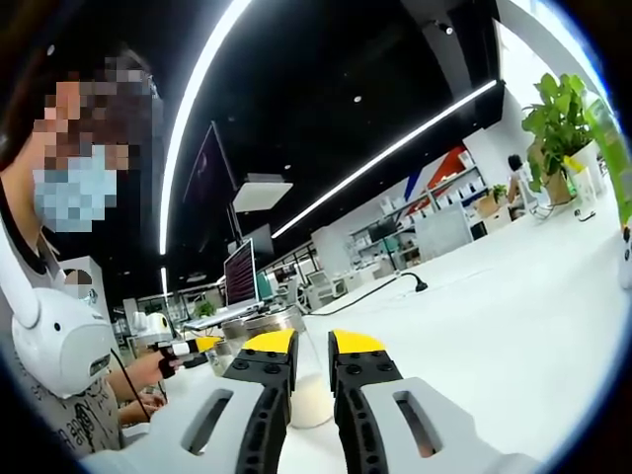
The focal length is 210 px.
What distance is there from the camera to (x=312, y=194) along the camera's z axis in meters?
4.797

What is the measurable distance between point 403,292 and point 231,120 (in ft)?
8.750

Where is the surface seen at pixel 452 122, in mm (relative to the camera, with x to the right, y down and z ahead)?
(3120, -2549, 3392)

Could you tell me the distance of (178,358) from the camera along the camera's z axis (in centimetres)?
28.8

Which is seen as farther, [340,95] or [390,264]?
[390,264]

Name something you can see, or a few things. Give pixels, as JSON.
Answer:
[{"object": "masked person", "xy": [79, 188]}]

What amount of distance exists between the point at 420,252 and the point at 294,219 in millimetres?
3855

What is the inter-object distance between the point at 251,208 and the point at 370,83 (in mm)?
2969

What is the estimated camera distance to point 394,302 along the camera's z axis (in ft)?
1.663

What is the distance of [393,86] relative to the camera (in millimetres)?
2335

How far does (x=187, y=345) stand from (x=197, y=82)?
1.766 m

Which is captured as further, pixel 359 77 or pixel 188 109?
pixel 359 77

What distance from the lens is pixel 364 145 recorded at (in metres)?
3.717

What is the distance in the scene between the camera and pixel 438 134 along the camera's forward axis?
3.773 m

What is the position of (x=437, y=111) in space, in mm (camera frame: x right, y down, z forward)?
(2410, -2434, 2973)

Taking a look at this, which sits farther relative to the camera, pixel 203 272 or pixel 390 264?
pixel 203 272

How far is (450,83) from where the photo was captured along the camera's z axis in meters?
2.224

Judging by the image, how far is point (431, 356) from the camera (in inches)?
7.12
